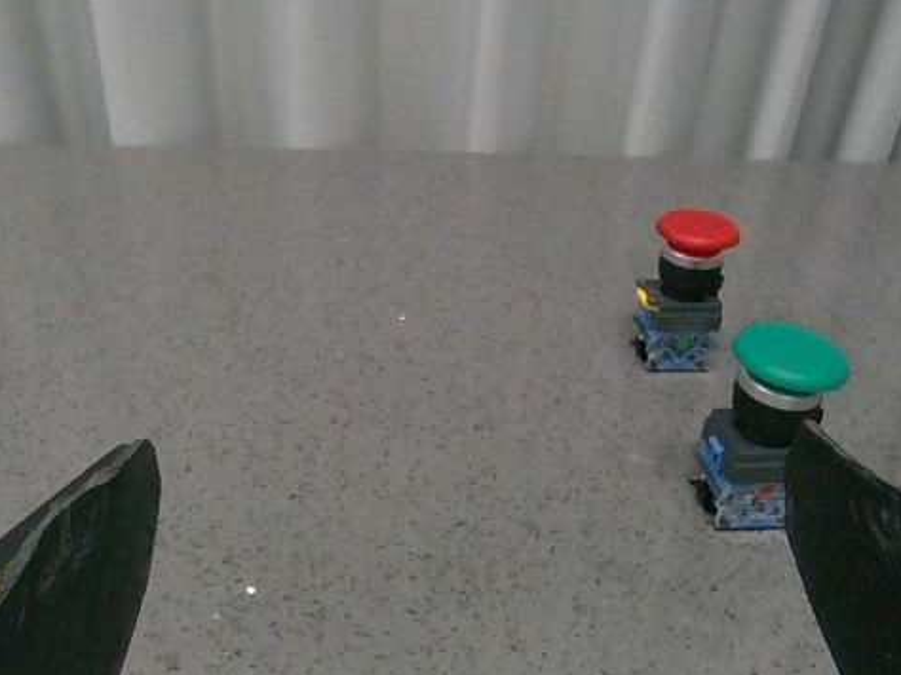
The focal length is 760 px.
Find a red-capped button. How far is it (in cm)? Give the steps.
Position in the image: (696, 231)
Edges: (655, 226), (740, 240)
Size in pixels = √((740 − 655)² + (240 − 226)²) = 86 px
True size ≈ 3.8 cm
Depth = focal length × true size / size in pixels = 760 × 3.8 / 86 = 33.6 cm
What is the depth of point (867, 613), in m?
0.083
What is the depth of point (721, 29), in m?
0.648
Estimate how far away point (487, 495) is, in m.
0.309
